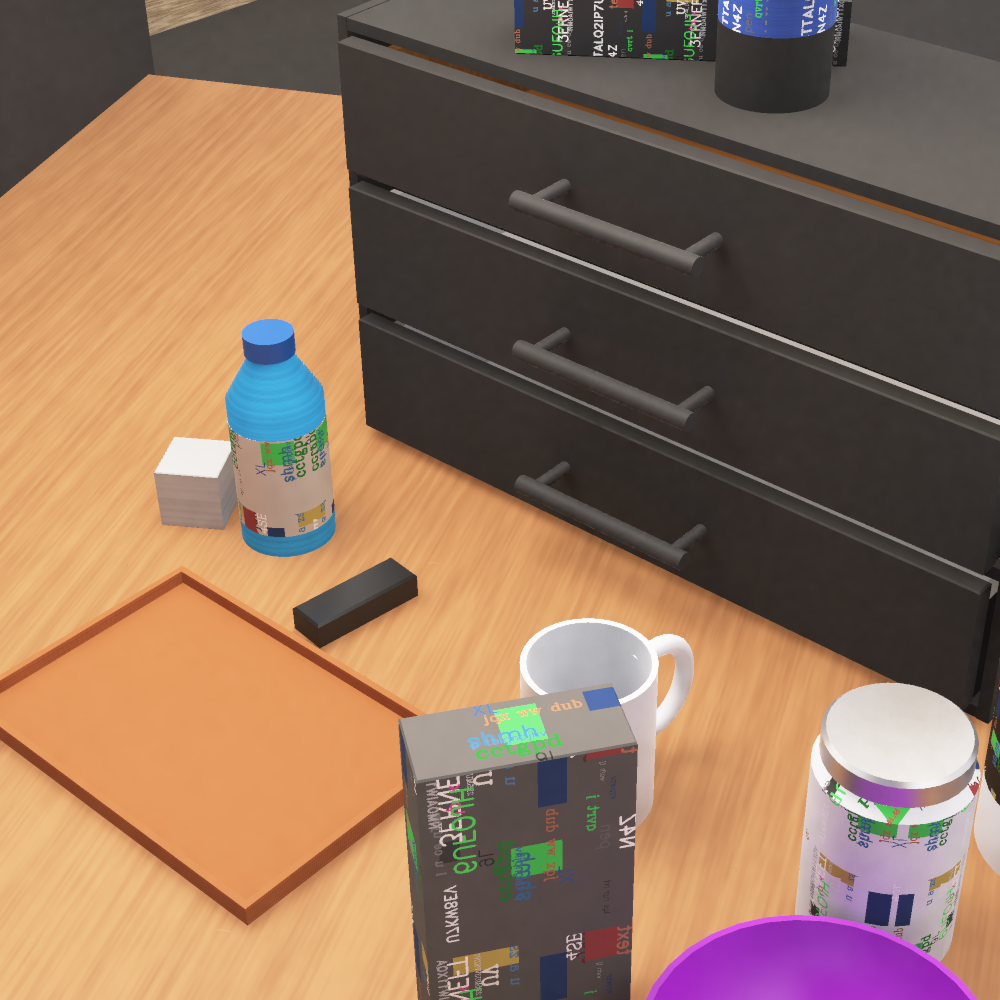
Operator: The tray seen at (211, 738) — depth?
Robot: 97.8 centimetres
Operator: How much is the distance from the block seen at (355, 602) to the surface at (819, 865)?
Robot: 33.8 centimetres
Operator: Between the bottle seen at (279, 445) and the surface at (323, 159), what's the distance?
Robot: 57.0 centimetres
